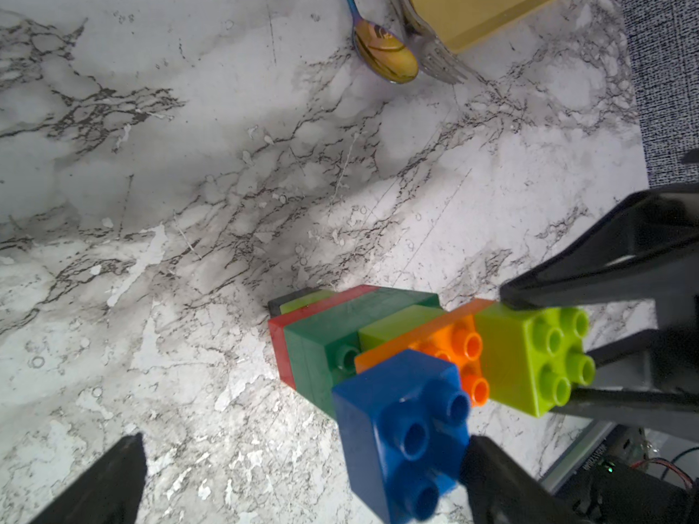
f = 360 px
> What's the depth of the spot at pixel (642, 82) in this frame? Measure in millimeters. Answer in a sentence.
The camera is separated from the spot at pixel (642, 82) by 513 mm.
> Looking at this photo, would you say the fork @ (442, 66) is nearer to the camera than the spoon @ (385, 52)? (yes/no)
no
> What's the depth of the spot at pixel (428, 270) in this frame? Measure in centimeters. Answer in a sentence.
The distance from the camera to the spot at pixel (428, 270) is 29.8 cm.
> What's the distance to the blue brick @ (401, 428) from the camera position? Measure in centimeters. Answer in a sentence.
The estimated depth of the blue brick @ (401, 428) from the camera is 8.4 cm.
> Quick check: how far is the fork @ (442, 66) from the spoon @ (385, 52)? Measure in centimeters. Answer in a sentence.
The real-world distance between the fork @ (442, 66) and the spoon @ (385, 52) is approximately 6.5 cm.
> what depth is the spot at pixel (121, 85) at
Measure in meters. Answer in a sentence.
Looking through the camera, the spot at pixel (121, 85) is about 0.168 m away.
